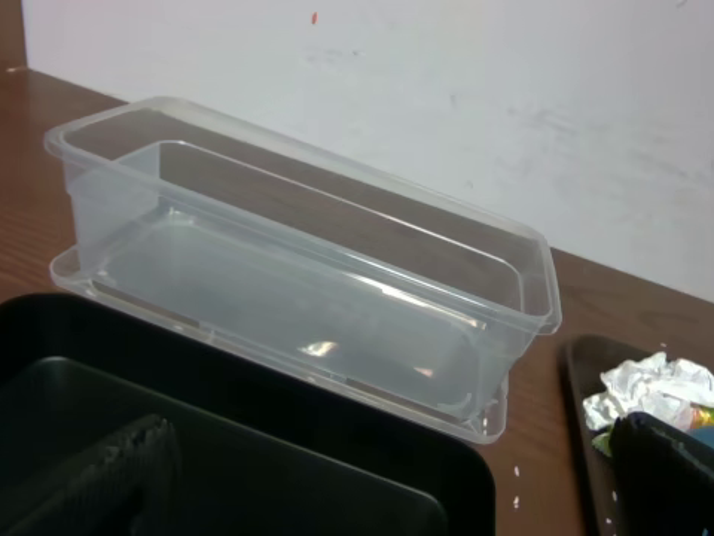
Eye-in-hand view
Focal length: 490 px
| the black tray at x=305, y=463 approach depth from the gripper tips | 12.3 cm. |
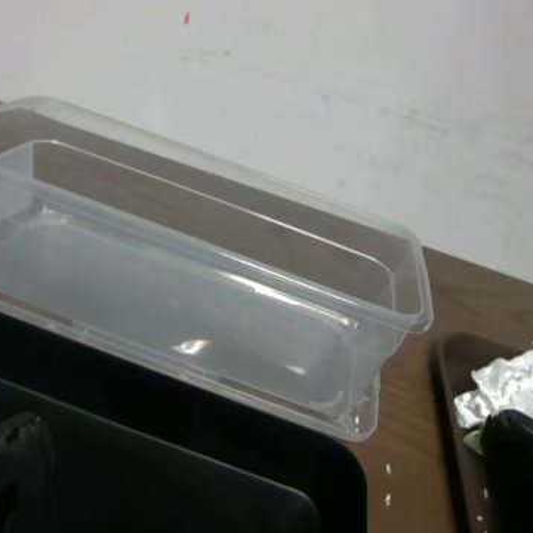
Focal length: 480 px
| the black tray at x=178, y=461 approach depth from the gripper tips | 12.3 cm. |
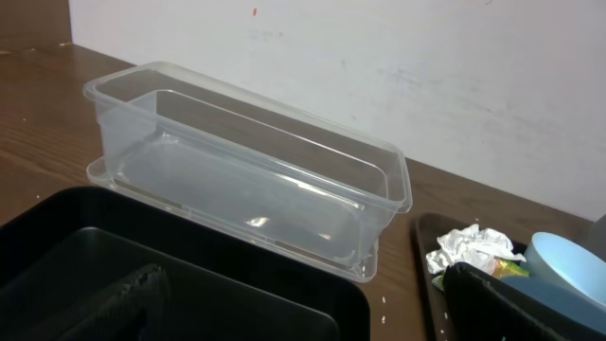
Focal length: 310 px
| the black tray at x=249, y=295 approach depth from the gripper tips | 12.3 cm. |
